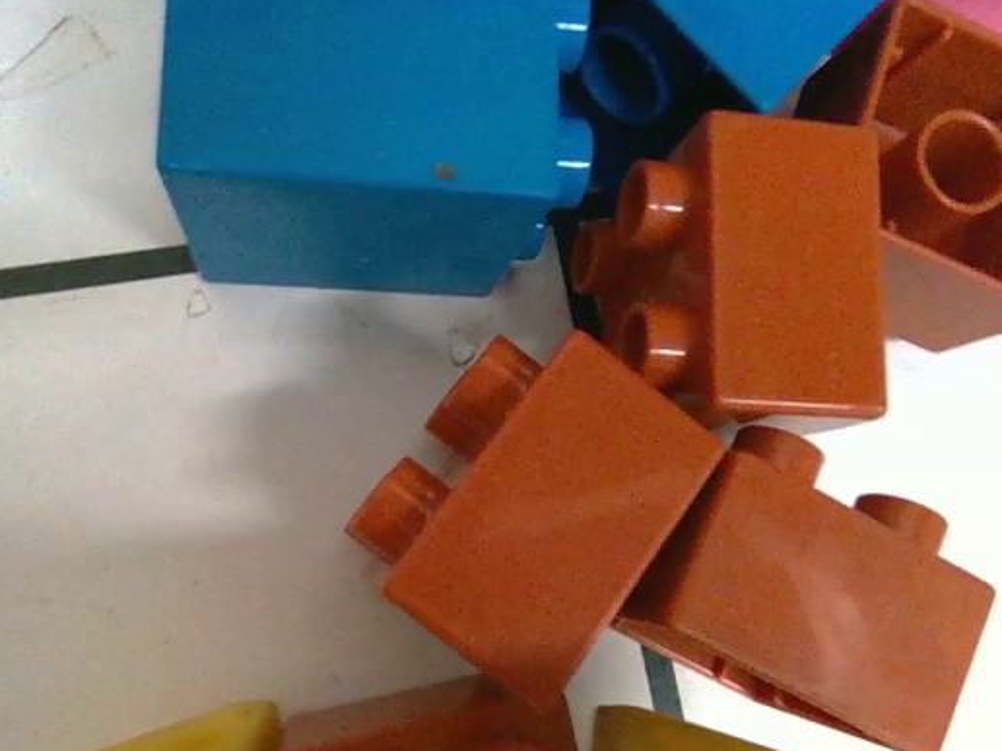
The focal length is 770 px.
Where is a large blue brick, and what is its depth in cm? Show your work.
Location: (360, 138)
Endpoints: (160, 143), (589, 143)
Apparent size = 589 − 160 = 429 px
Physical size ≈ 4.2 cm
Depth = focal length × physical size / apparent size = 770 × 4.2 / 429 = 7.5 cm
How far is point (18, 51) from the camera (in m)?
0.10
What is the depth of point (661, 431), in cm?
7.4
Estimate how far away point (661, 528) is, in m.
0.07
